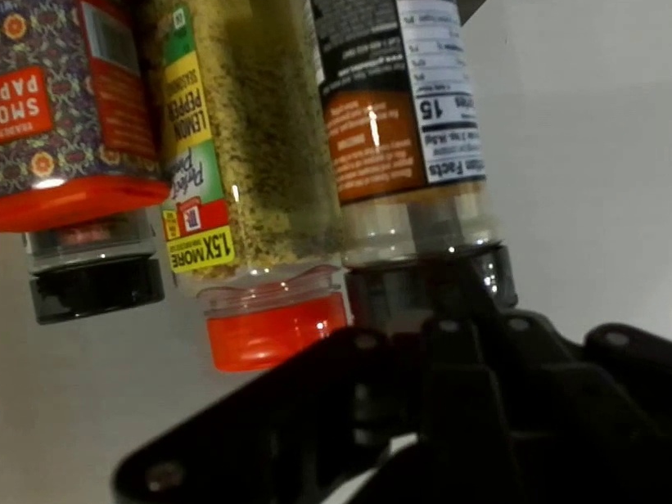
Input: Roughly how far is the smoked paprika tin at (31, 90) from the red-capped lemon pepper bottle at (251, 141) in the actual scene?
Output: It's about 7cm.
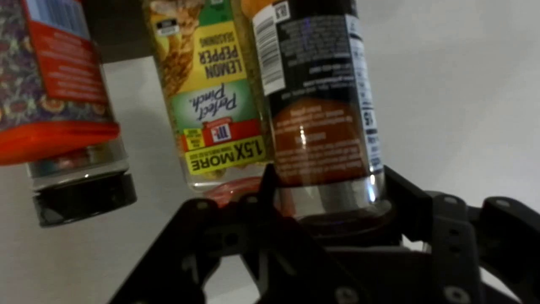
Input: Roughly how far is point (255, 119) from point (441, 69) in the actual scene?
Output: It's about 37cm.
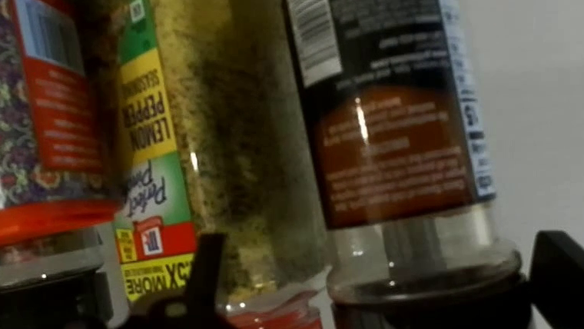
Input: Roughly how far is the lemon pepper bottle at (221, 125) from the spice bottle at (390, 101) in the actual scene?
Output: It's about 6cm.
